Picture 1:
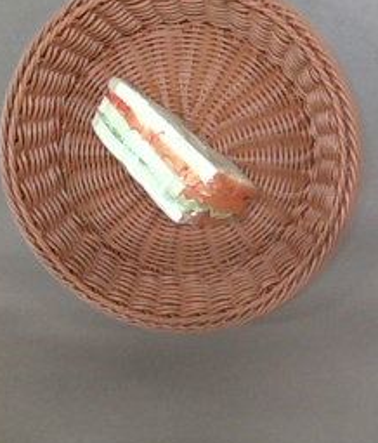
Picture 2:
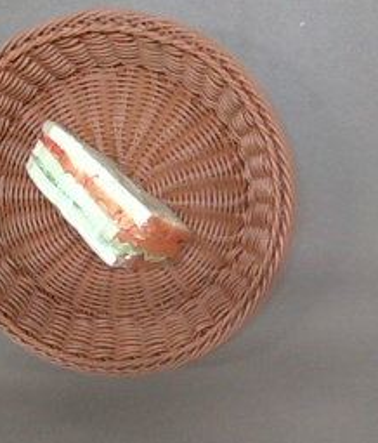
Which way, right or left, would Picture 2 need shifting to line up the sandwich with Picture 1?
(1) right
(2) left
1
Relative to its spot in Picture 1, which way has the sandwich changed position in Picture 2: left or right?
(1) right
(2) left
2
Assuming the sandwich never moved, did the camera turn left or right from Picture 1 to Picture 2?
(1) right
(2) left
1
